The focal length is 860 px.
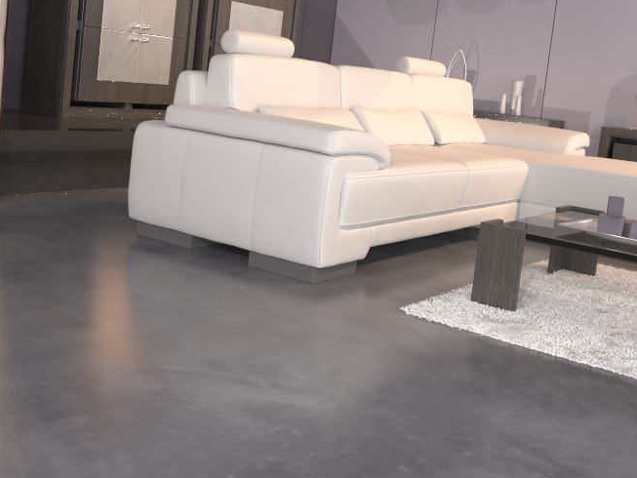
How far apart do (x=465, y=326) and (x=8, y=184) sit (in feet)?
7.69

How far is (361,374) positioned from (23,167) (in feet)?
8.07

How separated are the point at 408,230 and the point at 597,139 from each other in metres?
3.63

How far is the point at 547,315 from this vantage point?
287cm

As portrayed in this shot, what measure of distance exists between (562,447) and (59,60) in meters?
3.86

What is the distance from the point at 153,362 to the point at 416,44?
569cm

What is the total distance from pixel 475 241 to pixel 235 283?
5.47ft

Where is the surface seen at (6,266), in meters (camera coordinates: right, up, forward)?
(-0.99, -0.09, 2.71)

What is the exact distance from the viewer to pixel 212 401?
6.12 ft

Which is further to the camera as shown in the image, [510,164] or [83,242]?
[510,164]

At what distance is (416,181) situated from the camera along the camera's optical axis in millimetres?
3333

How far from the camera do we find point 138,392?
1859 millimetres

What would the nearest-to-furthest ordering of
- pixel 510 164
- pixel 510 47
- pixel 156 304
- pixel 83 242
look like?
pixel 156 304 → pixel 83 242 → pixel 510 164 → pixel 510 47

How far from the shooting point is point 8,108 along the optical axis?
5.01m

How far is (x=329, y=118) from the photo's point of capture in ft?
12.3

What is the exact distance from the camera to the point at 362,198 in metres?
3.02

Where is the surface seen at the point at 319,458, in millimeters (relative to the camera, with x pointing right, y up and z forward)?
(0, -406, 1666)

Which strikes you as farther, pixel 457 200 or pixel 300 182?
pixel 457 200

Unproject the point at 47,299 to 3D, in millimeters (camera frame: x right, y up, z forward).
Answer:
(-761, -171, 2423)

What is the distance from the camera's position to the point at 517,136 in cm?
502

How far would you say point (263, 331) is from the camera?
239 cm

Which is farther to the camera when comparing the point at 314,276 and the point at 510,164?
the point at 510,164

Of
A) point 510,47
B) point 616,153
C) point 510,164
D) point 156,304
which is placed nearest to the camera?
point 156,304
